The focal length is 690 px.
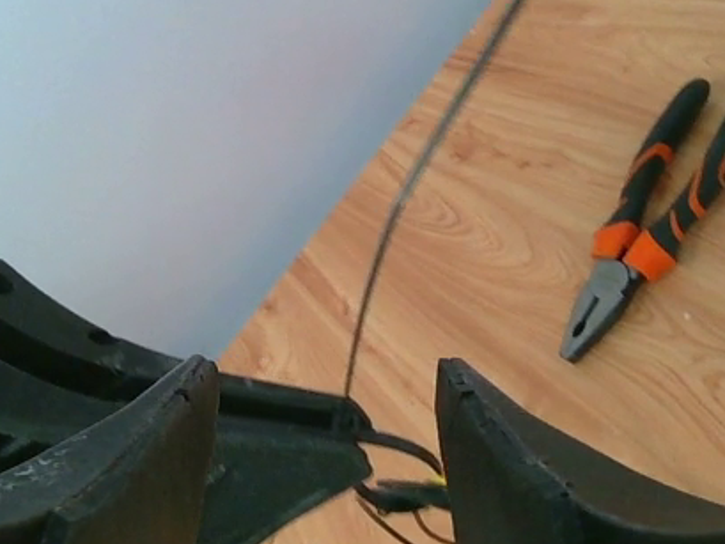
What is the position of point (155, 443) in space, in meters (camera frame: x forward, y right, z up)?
(0.093, -0.028, -0.024)

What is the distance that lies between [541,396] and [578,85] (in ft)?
0.83

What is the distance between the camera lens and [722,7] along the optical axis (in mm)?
488

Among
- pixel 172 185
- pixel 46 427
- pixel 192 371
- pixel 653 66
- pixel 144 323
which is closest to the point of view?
pixel 192 371

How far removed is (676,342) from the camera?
15.66 inches

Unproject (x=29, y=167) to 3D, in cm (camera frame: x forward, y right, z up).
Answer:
(58.2, -28.8, 9.0)

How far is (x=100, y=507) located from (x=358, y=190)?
2.013ft

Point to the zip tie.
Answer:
(410,183)

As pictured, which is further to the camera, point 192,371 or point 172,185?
point 172,185

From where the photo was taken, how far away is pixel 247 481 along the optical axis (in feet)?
0.59

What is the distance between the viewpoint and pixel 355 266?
620mm

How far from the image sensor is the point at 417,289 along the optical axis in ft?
1.82

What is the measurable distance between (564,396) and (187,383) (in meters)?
0.35

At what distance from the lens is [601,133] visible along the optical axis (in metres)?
0.51

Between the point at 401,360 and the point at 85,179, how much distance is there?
1.066ft

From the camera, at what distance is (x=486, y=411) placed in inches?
4.33

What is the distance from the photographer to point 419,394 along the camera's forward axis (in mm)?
502

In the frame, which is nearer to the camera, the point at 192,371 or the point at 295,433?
the point at 192,371
